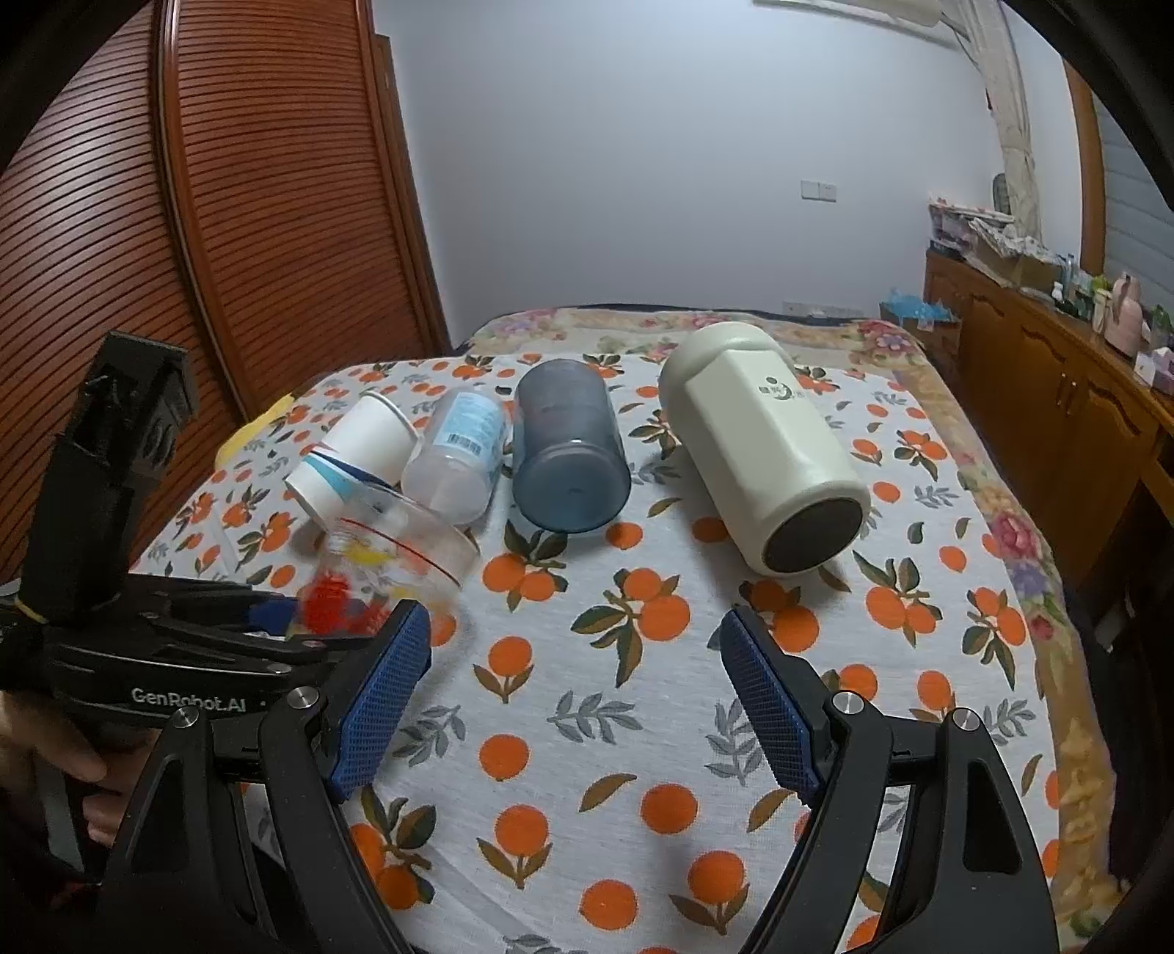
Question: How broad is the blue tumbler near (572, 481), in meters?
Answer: about 0.061 m

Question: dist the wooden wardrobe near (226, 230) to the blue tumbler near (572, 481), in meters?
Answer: about 0.960 m

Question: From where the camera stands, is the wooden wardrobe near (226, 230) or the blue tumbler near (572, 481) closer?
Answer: the blue tumbler

